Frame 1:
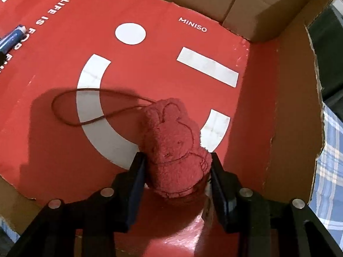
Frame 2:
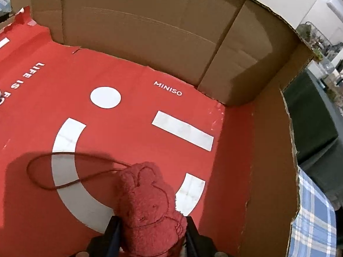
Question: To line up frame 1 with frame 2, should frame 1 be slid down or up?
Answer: down

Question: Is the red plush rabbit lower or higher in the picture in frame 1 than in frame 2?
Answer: higher

